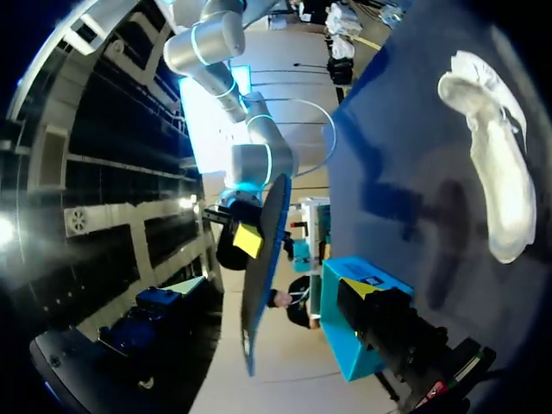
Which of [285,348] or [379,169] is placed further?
[285,348]

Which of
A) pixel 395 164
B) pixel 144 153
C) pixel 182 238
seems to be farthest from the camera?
pixel 182 238

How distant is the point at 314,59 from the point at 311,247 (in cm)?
242.8

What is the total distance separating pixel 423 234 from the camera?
0.304 meters

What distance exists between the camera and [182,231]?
4834 millimetres

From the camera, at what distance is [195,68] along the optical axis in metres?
0.307

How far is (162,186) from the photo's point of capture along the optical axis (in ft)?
13.456

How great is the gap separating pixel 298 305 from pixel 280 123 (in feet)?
6.694

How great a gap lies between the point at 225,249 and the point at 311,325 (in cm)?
176.6

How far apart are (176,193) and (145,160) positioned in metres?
1.439

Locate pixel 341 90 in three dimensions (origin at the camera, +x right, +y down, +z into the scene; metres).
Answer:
(0.894, -1.603, 1.904)

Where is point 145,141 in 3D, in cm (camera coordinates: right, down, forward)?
(-310.1, -167.1, 334.9)

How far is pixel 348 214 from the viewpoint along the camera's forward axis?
2.417 feet

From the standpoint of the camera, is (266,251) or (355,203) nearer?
(266,251)

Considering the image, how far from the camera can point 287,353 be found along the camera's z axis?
5.688 feet

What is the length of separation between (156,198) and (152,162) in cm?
92.2

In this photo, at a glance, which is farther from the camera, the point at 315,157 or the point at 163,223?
the point at 163,223

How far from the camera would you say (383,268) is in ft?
1.528

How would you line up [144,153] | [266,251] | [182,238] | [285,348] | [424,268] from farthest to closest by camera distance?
[182,238] > [144,153] > [285,348] > [424,268] > [266,251]

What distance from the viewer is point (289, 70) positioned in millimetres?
1846

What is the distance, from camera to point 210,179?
2.125 m

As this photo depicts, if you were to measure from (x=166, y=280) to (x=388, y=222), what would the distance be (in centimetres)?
504.0

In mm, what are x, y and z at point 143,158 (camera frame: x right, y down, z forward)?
(-3078, -1251, 3361)
